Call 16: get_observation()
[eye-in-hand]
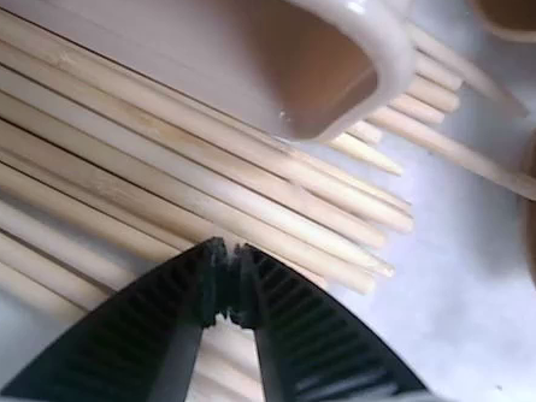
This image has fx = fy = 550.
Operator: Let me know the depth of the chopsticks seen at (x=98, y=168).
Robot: Approx. 15.3 centimetres.
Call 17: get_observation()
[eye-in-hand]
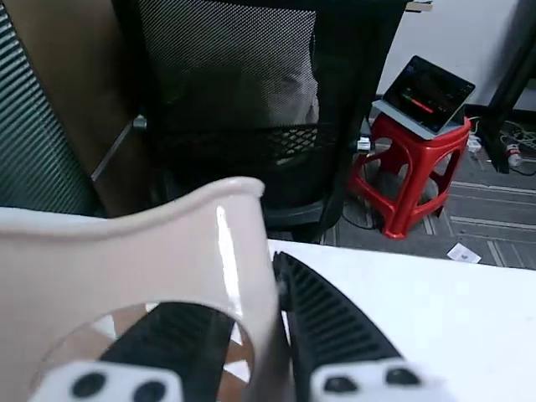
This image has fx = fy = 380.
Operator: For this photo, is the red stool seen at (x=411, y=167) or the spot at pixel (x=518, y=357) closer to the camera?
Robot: The spot at pixel (x=518, y=357).
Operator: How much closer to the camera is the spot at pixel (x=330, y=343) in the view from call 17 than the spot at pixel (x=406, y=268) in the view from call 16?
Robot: 7.7 centimetres.
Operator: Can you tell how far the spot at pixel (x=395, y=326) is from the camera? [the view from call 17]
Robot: Approx. 42.1 centimetres.
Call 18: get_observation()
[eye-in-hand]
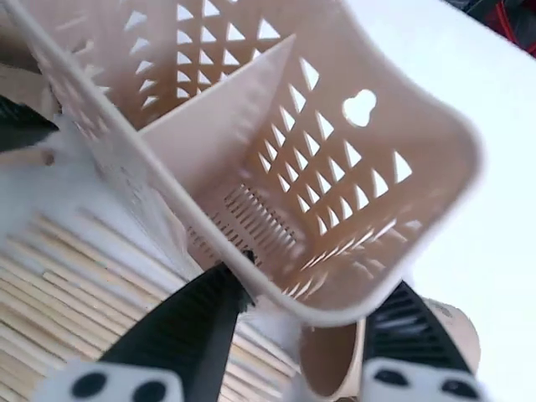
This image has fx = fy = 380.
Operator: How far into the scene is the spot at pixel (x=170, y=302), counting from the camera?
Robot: Approx. 10.2 centimetres.
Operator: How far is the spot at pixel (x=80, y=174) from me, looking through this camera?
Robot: Approx. 25.1 centimetres.
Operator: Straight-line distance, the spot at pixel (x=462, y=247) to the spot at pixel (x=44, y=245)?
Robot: Approx. 29.9 centimetres.
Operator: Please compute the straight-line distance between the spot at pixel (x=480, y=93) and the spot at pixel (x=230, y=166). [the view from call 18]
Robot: Approx. 23.9 centimetres.
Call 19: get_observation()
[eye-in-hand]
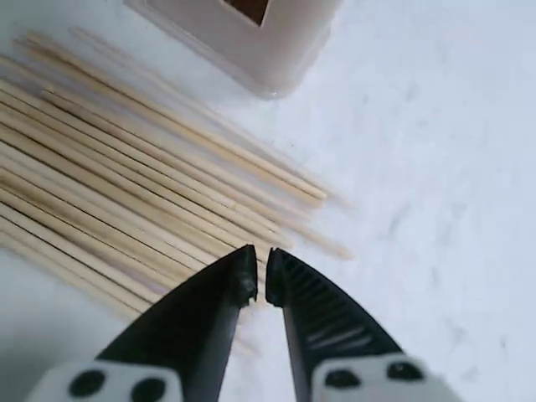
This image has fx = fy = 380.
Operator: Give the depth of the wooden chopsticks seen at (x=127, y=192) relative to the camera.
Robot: Approx. 21.2 centimetres.
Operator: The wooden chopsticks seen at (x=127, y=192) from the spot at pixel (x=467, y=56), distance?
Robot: Approx. 25.3 centimetres.
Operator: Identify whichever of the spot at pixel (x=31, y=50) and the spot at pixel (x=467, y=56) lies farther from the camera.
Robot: The spot at pixel (x=467, y=56).
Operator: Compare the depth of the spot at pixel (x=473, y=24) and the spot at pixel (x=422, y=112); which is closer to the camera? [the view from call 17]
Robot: The spot at pixel (x=422, y=112).
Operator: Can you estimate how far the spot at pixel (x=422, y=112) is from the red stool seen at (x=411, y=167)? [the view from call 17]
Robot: Approx. 18.7 centimetres.
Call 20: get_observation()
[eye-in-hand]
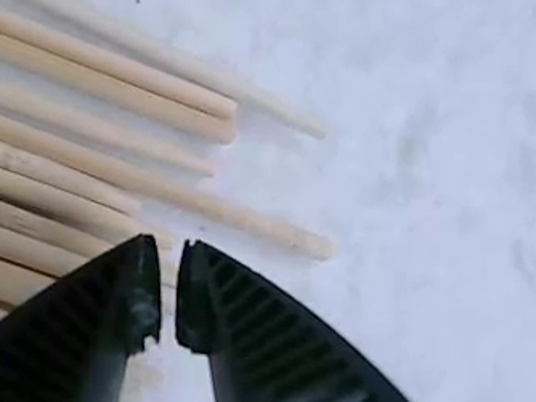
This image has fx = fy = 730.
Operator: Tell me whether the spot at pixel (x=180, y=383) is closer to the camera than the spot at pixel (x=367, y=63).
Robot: Yes.
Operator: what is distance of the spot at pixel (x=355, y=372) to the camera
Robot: Approx. 9.7 centimetres.
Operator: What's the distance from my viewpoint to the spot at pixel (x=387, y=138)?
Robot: Approx. 19.9 centimetres.
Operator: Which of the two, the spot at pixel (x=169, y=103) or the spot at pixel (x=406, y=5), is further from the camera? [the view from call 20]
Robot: The spot at pixel (x=406, y=5).
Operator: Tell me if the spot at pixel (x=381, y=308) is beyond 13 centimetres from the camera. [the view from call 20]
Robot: Yes.
